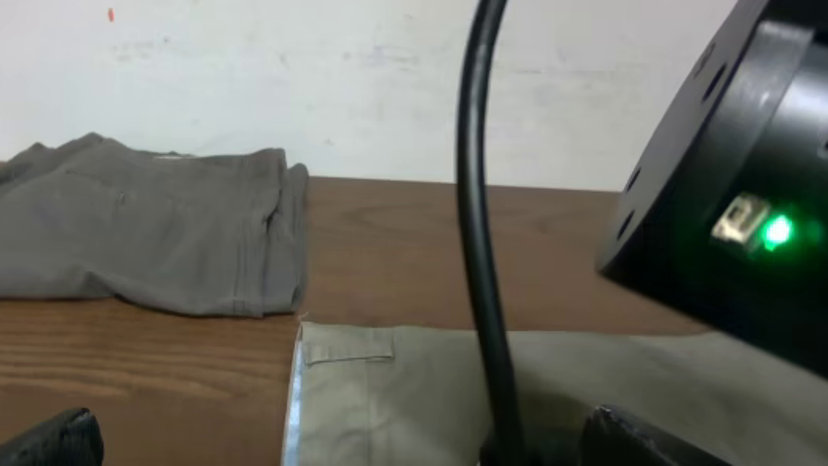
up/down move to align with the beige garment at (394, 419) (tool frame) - Down by 153 millimeters
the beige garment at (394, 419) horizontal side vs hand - Right
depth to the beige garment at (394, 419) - 307 millimeters
